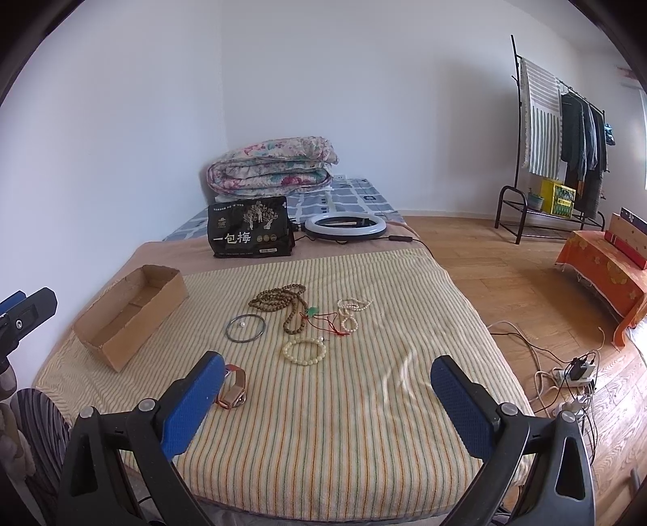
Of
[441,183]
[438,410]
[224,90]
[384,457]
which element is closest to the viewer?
[384,457]

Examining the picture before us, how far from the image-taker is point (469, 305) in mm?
441

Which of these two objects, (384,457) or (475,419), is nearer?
(475,419)

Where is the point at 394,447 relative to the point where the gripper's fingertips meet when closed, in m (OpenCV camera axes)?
(0.076, 0.152, 0.099)

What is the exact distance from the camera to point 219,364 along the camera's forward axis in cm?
9.7

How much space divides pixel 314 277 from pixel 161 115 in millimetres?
1074

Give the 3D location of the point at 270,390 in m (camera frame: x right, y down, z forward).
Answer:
(-0.073, 0.146, 0.304)

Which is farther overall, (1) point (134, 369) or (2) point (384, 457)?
(1) point (134, 369)

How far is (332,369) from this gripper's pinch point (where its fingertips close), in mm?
222

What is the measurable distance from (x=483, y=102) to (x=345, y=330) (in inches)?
87.03

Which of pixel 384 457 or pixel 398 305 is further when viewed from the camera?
pixel 398 305

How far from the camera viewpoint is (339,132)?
1.577m

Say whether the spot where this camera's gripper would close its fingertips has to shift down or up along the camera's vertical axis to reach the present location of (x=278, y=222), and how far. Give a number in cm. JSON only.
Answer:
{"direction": "up", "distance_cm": 18.6}

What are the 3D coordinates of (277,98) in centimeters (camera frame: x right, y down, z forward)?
(-35.1, -131.9, 142.4)

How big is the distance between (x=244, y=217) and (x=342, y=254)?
279 mm

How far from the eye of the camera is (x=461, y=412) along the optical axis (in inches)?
2.79

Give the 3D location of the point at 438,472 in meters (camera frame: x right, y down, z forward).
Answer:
(0.124, 0.209, 0.190)

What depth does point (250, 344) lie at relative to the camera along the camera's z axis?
380 mm

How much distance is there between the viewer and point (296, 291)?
1.624ft

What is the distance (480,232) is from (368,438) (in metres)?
1.878

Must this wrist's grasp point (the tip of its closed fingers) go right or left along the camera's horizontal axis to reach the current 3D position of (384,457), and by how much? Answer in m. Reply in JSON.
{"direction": "right", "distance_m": 0.064}

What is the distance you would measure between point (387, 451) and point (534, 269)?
1.557 metres

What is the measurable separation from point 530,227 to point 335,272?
2.231 metres

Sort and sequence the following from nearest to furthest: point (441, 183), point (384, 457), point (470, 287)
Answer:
1. point (384, 457)
2. point (470, 287)
3. point (441, 183)

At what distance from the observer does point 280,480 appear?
0.652 feet

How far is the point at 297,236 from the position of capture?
763mm

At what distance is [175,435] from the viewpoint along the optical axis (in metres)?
0.058
